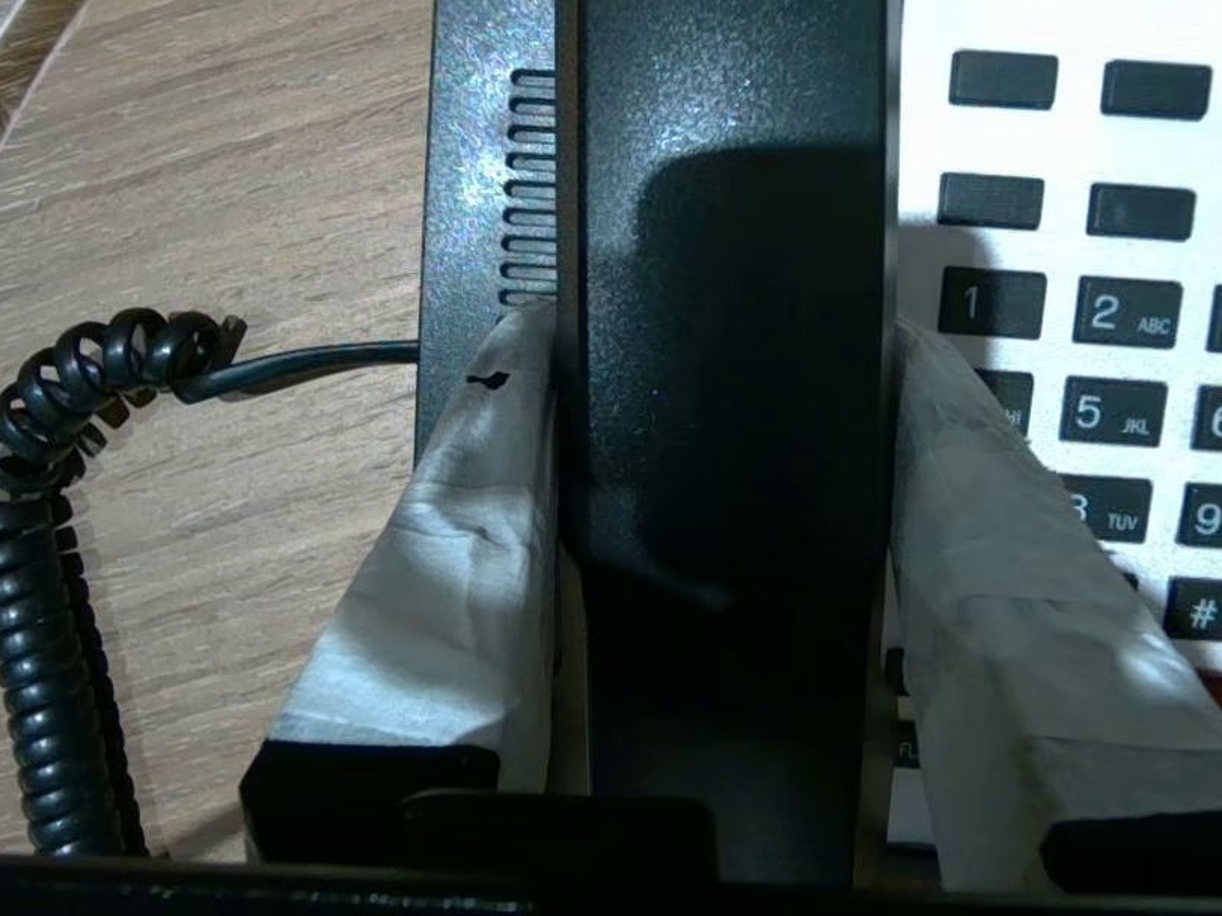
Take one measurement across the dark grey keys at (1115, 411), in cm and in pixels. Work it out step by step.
Real size ≈ 1.5 cm
Edges: (1063, 408), (1163, 415)
Apparent size = √((1163 - 1063)² + (415 - 408)²) = 100 px
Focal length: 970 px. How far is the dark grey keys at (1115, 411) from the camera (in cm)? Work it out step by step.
Distance from the camera = focal length × real size / apparent size = 970 × 1.5 / 100 = 14.6 cm
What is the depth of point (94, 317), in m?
0.19
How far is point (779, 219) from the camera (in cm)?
11.2
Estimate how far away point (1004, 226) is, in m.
0.14
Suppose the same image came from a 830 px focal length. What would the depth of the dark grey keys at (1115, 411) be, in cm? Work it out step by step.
Distance from the camera = focal length × real size / apparent size = 830 × 1.5 / 100 = 12.4 cm
